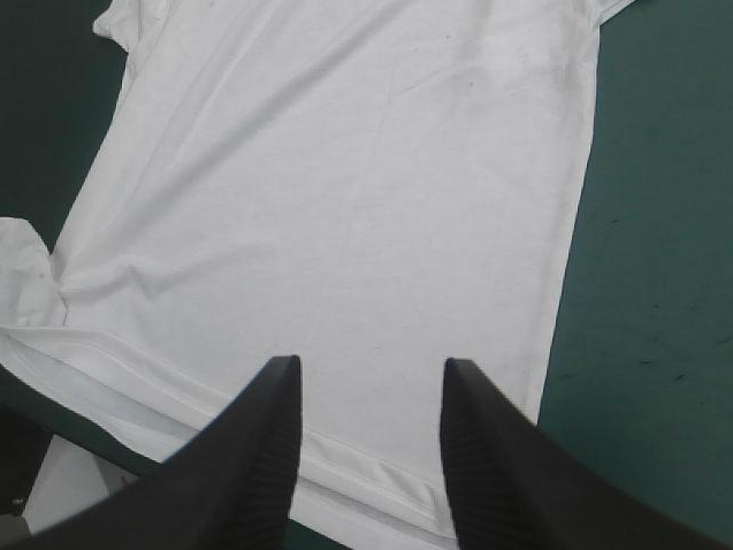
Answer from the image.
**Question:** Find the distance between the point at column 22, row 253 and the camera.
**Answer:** 50.4 cm

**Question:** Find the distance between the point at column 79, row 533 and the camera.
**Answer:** 6.2 cm

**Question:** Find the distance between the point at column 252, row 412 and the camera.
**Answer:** 9.4 cm

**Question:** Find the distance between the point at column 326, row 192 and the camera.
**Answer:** 44.1 cm

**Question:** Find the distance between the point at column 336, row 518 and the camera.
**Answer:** 38.9 cm

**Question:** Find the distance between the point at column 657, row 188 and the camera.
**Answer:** 35.8 cm

